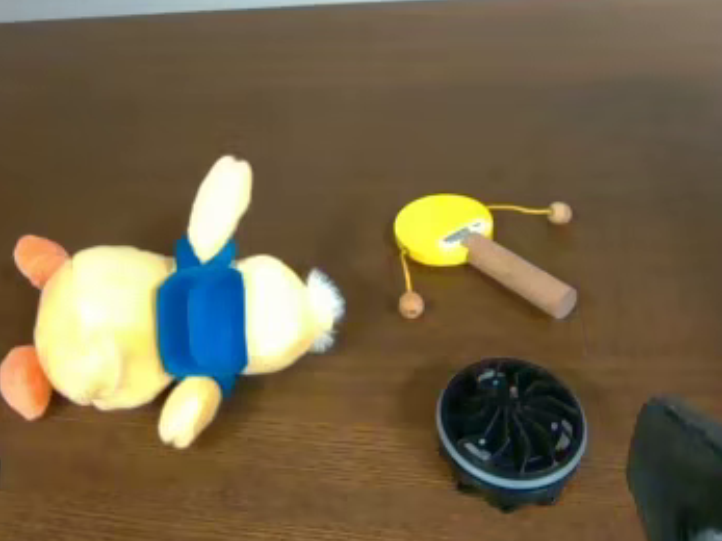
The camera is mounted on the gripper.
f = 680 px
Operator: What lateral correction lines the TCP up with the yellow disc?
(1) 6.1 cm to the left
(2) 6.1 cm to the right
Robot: 2
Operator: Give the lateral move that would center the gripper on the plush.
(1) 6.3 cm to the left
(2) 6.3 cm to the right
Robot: 1
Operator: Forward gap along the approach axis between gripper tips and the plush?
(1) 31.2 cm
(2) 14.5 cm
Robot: 2
